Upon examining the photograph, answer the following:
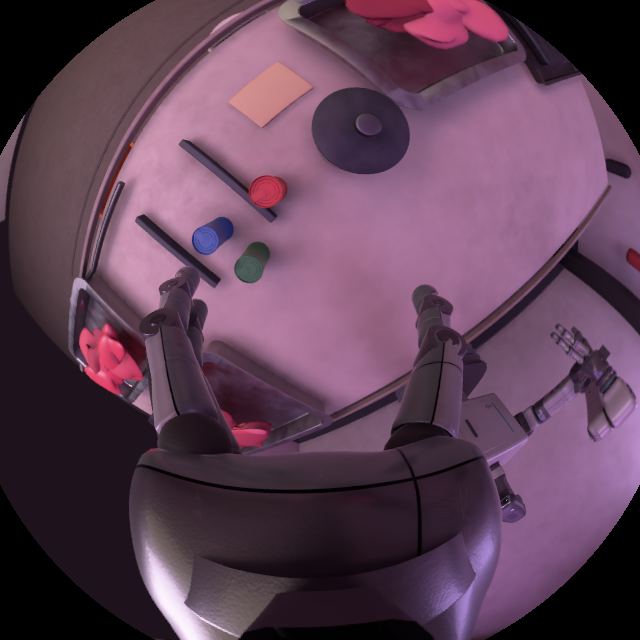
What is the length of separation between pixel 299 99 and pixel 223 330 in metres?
0.571

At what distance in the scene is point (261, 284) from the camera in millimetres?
477

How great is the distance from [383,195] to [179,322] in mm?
433

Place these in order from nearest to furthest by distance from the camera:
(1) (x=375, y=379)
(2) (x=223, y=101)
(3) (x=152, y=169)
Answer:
(2) (x=223, y=101), (3) (x=152, y=169), (1) (x=375, y=379)

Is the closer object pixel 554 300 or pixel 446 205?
pixel 446 205

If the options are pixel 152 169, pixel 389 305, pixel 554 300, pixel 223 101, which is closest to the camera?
pixel 223 101

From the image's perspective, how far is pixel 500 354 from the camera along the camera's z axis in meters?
1.478

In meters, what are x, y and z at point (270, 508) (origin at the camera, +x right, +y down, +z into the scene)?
(-0.007, 0.026, 0.022)

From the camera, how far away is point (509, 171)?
1.001 ft

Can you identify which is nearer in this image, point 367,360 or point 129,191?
point 129,191

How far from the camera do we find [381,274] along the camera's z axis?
48.0 centimetres

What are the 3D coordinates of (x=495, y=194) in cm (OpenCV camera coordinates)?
(43.8, -31.3, 35.0)

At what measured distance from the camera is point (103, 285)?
401 mm

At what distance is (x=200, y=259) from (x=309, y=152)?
0.323 m

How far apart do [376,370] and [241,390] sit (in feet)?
1.539

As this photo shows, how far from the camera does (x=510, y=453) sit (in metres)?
0.434

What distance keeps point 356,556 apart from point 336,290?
1.624 ft

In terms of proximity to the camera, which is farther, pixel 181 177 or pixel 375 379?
pixel 375 379

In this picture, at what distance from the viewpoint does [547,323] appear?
119.6 cm

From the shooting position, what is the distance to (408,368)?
2.273ft

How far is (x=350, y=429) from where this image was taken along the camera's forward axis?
2.216m

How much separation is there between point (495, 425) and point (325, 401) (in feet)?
2.118

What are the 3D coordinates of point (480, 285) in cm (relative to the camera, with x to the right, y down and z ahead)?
(46.9, -10.1, 50.8)
